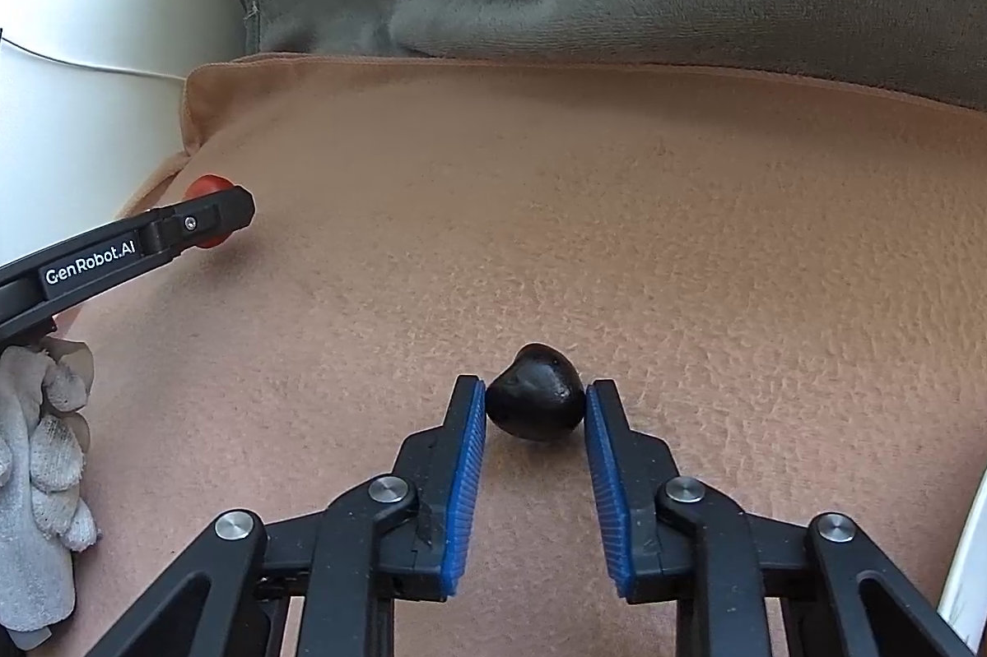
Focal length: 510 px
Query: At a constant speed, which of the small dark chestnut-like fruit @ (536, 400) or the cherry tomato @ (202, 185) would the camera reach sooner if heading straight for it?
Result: the small dark chestnut-like fruit
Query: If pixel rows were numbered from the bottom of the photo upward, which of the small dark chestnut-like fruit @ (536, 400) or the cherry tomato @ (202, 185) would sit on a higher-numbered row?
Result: the cherry tomato
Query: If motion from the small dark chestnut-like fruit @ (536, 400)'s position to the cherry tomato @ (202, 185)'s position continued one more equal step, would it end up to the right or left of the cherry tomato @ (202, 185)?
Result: left
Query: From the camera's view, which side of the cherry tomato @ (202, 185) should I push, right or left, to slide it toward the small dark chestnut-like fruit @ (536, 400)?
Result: left
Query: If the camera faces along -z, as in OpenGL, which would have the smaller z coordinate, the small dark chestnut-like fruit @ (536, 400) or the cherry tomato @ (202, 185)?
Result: the cherry tomato
